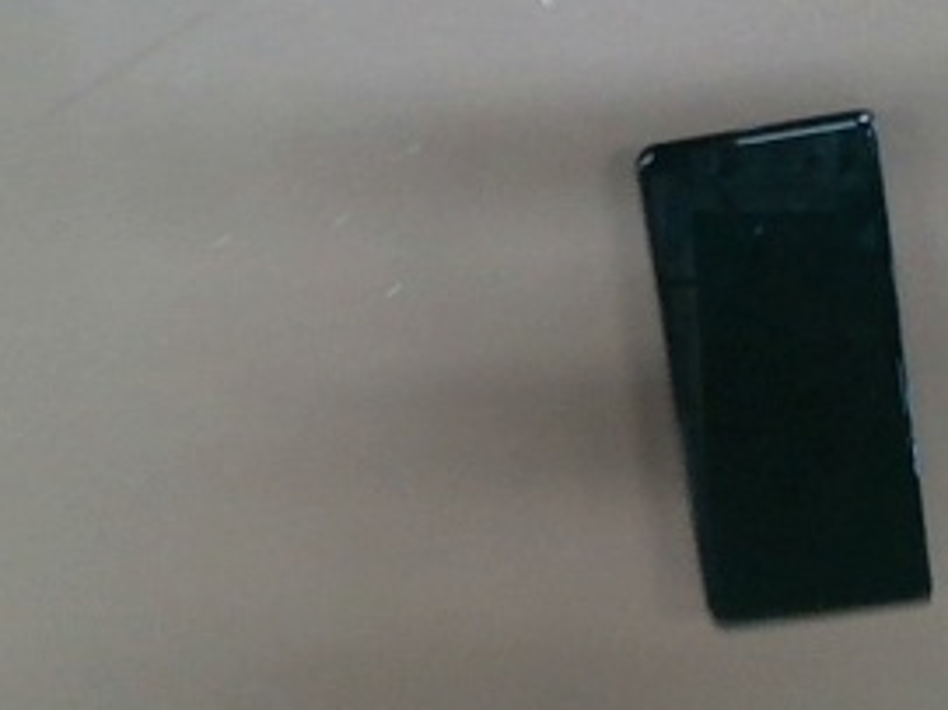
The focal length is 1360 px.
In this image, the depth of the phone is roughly 40.1 centimetres.
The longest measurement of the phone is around 15.6 centimetres.
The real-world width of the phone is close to 7.0 centimetres.
